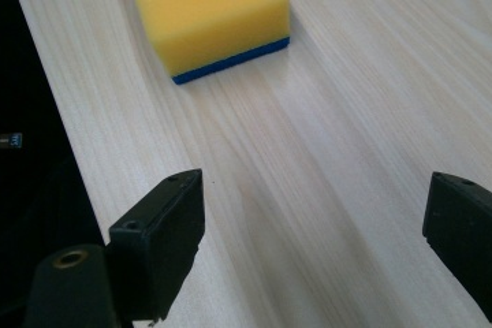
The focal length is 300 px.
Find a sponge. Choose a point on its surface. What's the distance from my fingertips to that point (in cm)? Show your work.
Where the fingertips would meet: at (308, 181), depth ≈ 11.2 cm
Sponge: at (208, 34), depth ≈ 14.1 cm
Forward = object depth − fingertip depth = 14.1 − 11.2 = 2.9 cm
Right of the fingertips ≈ -4.5 cm
Down from the fingertips ≈ -6.8 cm
Straight-line distance = √(forward² + right² + down²) = √(2.9² + (-4.5)² + (-6.8)²) = 8.7 cm
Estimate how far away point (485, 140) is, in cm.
15.2
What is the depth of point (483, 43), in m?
0.172
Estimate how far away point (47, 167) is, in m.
0.262
